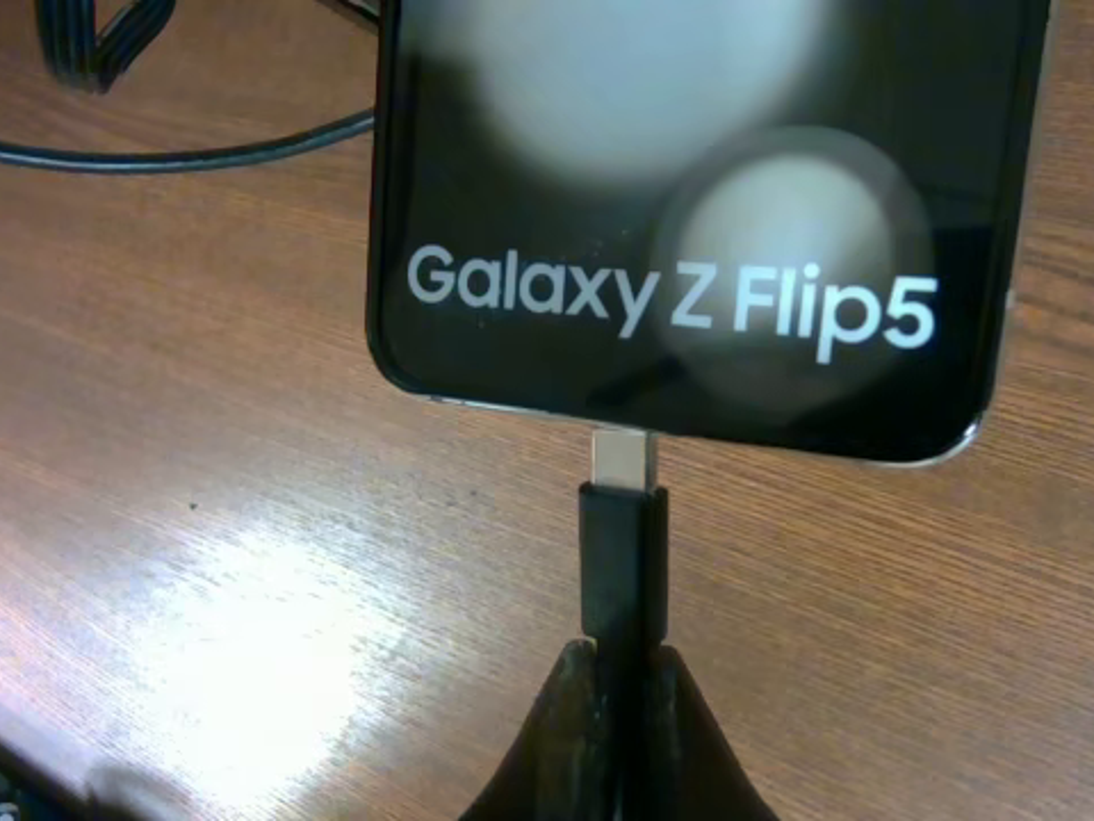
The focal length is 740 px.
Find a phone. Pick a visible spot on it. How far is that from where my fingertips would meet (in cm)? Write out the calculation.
Where the fingertips would meet: pixel (632, 681), depth ≈ 9.5 cm
Phone: pixel (698, 183), depth ≈ 7.6 cm
Ahead = object depth - fingertip depth = 7.6 - 9.5 = -1.9 cm
Right of the fingertips ≈ 0.7 cm
Down from the fingertips ≈ -5.8 cm
Straight-line distance = √(ahead² + right² + down²) = √((-1.9)² + 0.7² + (-5.8)²) = 6.1 cm
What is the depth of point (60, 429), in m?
0.385
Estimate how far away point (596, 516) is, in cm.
8.9
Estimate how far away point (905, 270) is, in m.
0.070
